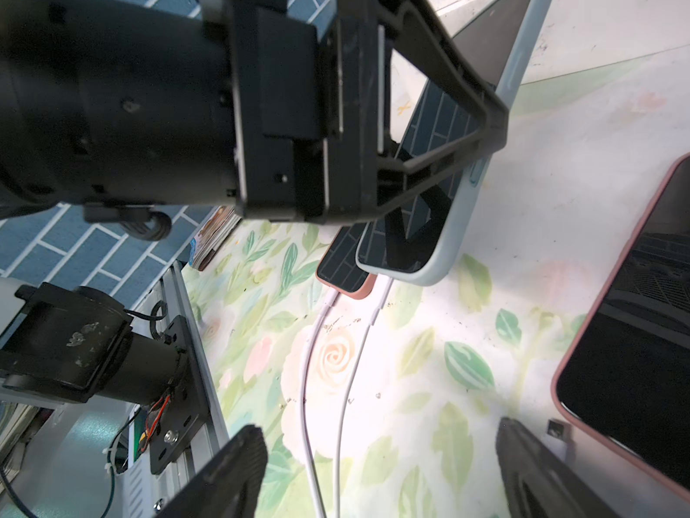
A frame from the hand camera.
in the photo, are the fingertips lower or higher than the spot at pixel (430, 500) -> higher
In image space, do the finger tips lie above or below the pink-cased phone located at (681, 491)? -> above
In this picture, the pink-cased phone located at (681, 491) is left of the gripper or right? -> right
